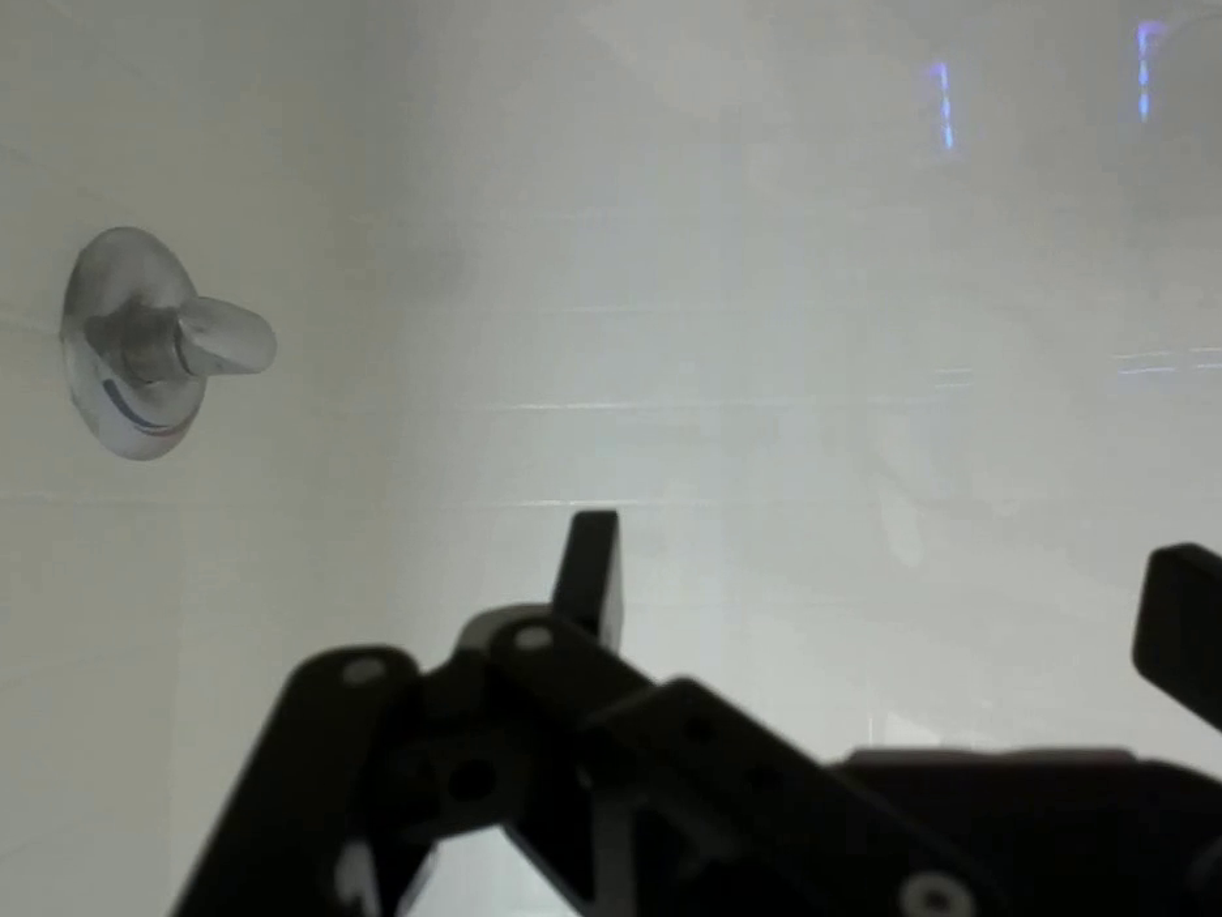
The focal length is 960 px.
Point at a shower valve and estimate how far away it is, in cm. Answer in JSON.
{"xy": [132, 342], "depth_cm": 70.8}
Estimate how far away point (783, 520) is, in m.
1.037
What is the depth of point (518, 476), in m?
1.078
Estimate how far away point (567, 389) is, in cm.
106.7
